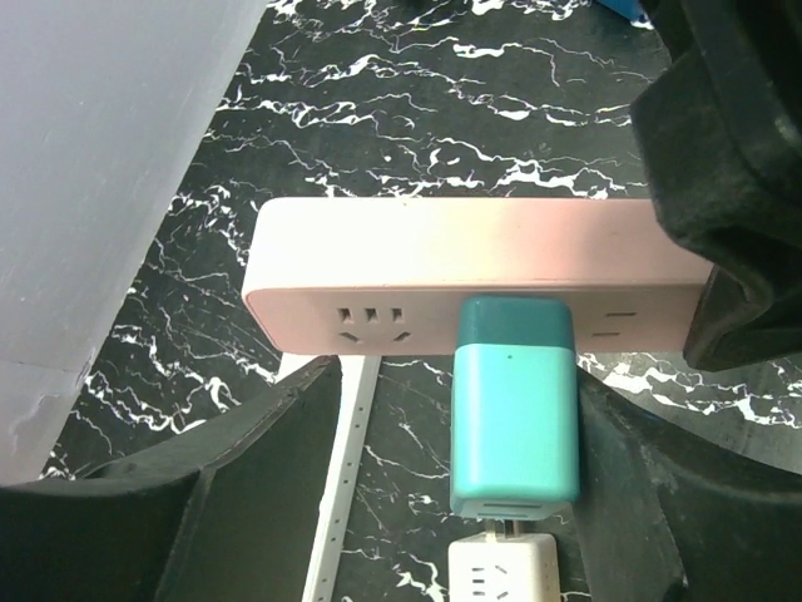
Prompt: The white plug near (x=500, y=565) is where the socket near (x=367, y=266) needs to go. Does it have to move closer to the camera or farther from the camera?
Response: farther

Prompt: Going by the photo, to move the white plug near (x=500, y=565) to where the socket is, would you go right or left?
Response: left

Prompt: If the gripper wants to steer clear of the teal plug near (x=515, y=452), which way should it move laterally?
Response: left

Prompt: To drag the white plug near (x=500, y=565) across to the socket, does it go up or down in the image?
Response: up

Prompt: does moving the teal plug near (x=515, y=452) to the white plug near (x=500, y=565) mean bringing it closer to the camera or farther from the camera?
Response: farther

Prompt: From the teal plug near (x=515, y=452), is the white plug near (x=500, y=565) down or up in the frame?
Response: down

